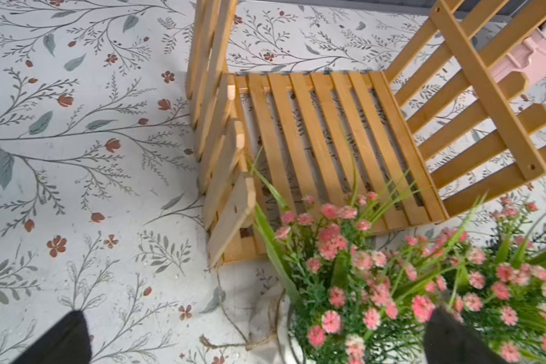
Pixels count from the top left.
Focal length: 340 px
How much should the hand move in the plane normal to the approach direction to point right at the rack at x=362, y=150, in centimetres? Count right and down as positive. (13.4, 12.5)
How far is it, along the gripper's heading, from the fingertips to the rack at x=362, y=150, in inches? 12.1
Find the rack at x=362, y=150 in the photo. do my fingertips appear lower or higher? lower
